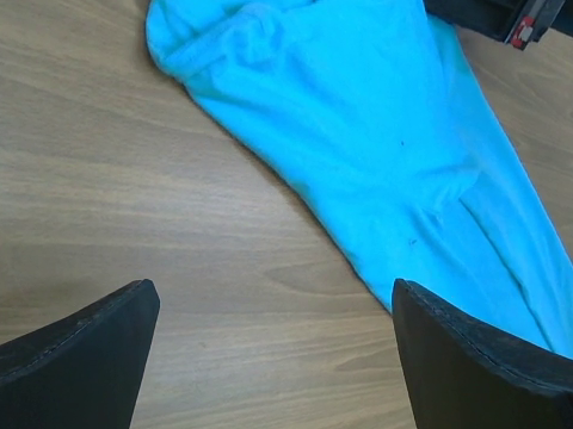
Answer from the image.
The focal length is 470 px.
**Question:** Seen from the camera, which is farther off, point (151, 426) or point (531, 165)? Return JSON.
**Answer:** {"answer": "point (531, 165)"}

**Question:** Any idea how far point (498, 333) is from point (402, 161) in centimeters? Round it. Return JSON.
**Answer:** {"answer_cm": 28}

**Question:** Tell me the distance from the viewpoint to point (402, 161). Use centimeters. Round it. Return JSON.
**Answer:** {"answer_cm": 36}

